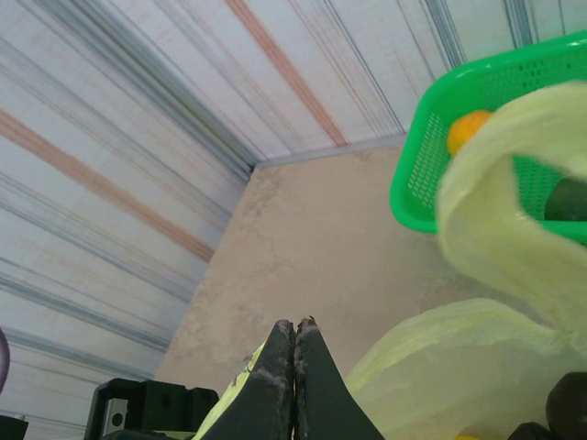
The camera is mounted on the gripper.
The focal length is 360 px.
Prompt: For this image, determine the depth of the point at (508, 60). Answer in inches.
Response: 17.9 in

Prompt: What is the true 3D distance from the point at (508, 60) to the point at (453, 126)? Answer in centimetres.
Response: 9.9 cm

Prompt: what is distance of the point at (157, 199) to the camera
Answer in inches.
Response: 31.1 in

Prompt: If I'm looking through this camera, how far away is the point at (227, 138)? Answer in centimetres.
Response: 88.7 cm

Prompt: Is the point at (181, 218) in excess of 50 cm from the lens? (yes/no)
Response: yes

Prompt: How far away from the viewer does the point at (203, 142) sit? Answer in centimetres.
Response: 87.6 cm

